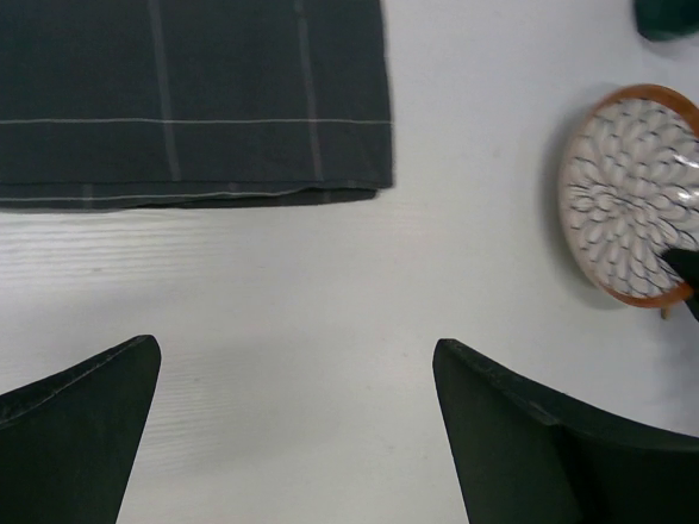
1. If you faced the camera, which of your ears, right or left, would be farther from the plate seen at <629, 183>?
Right.
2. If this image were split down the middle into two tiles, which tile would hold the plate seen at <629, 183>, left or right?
Right.
